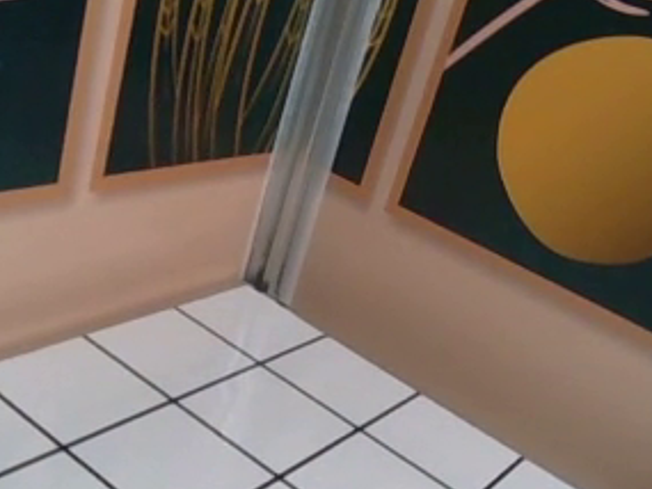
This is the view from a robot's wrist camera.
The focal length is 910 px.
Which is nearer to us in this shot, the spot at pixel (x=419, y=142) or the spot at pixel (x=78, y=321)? The spot at pixel (x=78, y=321).
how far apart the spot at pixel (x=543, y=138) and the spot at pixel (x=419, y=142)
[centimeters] ~11.3 cm.
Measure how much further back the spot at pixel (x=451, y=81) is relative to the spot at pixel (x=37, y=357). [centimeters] ~14.5 cm.
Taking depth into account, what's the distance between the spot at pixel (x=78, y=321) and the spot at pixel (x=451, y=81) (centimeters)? ~36.8 cm.
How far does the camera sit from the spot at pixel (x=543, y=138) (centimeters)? ~74.9 cm.
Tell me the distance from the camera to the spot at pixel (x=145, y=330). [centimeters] ~71.7 cm.
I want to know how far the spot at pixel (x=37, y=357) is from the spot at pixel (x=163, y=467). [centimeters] ~13.9 cm.
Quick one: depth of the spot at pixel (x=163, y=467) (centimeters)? ~56.9 cm.
